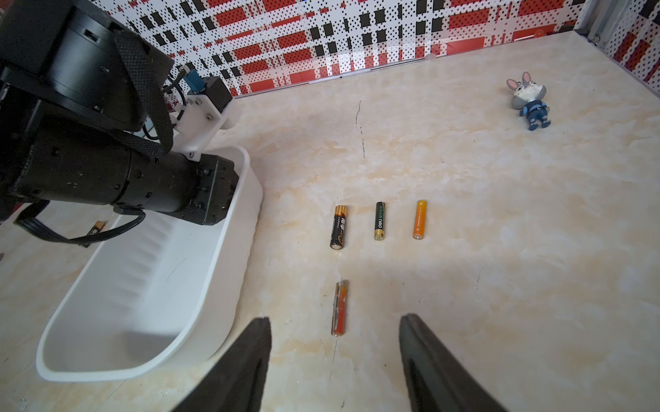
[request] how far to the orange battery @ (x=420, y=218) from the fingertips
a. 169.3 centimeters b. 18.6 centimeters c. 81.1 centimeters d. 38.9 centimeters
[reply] b. 18.6 centimeters
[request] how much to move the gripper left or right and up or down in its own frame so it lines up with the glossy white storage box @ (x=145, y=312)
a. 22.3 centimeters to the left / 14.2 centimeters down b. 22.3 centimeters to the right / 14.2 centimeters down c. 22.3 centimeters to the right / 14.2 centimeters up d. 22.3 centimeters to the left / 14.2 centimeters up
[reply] a. 22.3 centimeters to the left / 14.2 centimeters down
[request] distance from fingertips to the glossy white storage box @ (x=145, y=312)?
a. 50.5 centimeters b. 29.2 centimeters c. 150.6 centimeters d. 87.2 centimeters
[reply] b. 29.2 centimeters
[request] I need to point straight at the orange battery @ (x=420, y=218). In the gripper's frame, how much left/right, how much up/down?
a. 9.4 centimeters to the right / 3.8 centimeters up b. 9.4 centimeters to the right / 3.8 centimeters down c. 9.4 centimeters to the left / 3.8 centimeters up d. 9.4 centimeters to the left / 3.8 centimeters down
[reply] b. 9.4 centimeters to the right / 3.8 centimeters down
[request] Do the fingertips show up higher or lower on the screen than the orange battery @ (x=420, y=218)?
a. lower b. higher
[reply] a. lower
